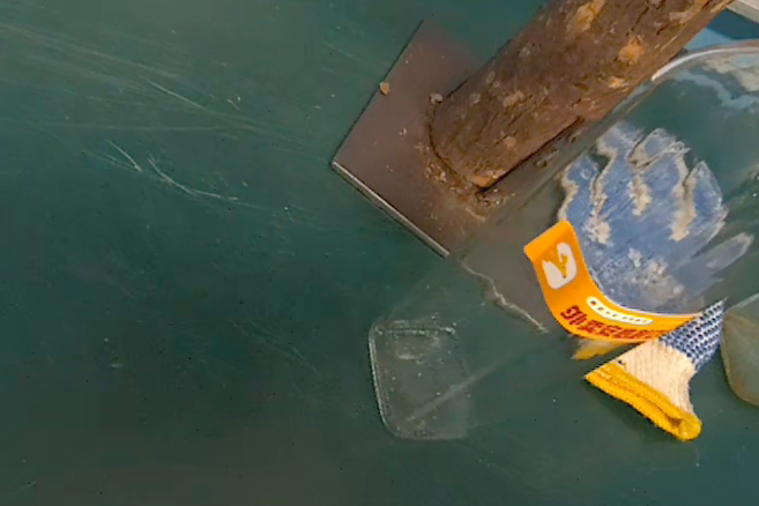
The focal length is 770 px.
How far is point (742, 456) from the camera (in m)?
0.41
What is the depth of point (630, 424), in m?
0.39
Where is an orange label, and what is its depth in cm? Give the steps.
Pixel: (595, 318)
Edges: (525, 246), (653, 337)
Span in pixels = √((653 − 525)² + (337 − 246)²) = 157 px
True span ≈ 4.8 cm
Distance = focal length × true span ÷ span in pixels = 770 × 4.8 ÷ 157 = 23.5 cm
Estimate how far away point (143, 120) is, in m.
0.36
